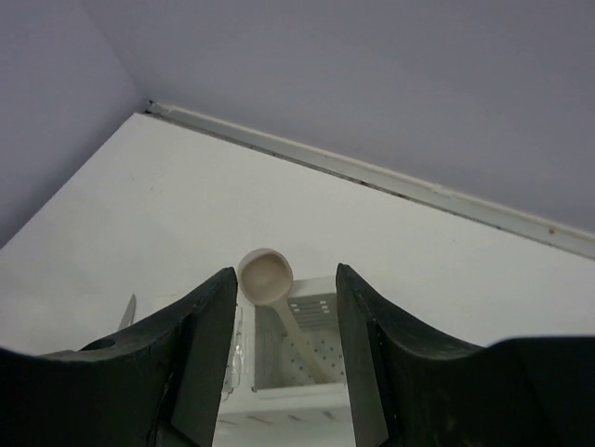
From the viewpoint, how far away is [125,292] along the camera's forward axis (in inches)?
19.82

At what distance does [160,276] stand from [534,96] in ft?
1.594

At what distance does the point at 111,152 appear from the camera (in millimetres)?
664

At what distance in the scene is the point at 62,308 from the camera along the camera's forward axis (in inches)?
20.11

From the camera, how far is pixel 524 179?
43.6 centimetres

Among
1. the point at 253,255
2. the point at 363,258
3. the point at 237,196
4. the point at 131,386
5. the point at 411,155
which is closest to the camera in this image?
the point at 131,386

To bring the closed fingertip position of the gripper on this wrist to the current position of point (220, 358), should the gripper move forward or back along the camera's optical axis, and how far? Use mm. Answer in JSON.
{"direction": "back", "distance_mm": 32}

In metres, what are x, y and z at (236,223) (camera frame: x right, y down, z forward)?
(-0.090, -0.004, 0.527)

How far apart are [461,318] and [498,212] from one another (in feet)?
0.515

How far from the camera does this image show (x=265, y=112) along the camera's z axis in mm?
612

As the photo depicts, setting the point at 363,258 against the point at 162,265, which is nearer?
the point at 363,258

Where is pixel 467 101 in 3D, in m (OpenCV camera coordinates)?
(0.180, -0.134, 0.391)

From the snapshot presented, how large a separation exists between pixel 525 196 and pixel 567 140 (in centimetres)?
10.2

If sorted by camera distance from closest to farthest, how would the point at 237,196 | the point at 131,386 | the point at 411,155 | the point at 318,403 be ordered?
the point at 131,386, the point at 318,403, the point at 411,155, the point at 237,196

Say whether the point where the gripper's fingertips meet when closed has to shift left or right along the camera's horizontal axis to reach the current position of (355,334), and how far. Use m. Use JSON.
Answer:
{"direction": "right", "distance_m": 0.020}

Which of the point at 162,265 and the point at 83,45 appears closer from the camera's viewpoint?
the point at 162,265

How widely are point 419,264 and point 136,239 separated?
0.405 meters

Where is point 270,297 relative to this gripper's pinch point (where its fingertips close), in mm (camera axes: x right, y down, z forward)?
(-20, 41, 163)

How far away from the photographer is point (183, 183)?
0.588 meters

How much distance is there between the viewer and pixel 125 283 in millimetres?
512

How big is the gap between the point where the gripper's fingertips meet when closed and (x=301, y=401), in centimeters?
16.5

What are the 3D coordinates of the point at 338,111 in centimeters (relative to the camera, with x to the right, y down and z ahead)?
(5.6, -16.1, 51.5)

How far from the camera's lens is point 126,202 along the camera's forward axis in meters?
0.591

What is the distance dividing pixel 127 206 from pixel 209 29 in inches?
11.66

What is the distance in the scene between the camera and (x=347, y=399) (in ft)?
0.875

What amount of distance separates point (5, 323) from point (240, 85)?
49.3 centimetres

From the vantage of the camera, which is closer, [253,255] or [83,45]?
[253,255]
